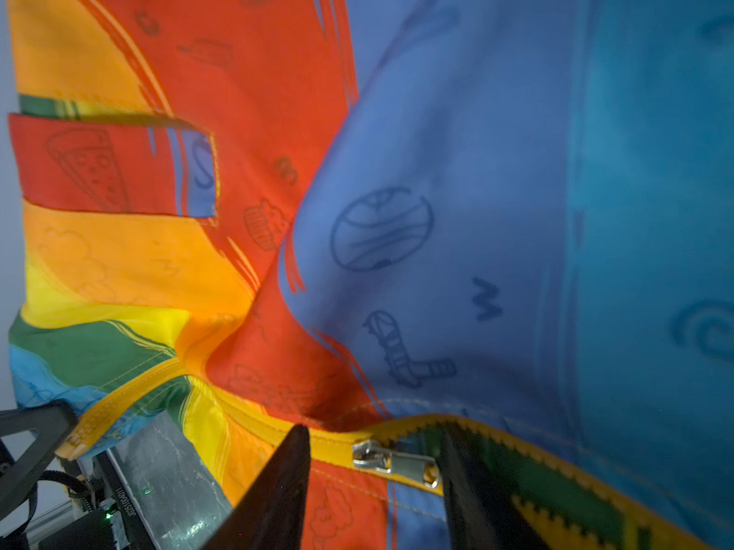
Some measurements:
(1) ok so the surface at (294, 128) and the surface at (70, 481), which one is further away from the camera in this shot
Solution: the surface at (70, 481)
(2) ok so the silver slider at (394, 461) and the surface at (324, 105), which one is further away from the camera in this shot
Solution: the silver slider at (394, 461)
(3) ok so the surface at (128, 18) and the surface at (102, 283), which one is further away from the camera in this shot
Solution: the surface at (102, 283)
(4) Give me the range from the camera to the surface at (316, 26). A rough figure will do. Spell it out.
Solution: seven centimetres
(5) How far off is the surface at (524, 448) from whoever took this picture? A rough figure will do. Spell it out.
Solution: eight centimetres
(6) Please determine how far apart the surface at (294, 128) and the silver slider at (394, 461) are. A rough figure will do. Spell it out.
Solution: nine centimetres
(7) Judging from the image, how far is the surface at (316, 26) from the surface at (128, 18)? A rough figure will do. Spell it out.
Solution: six centimetres
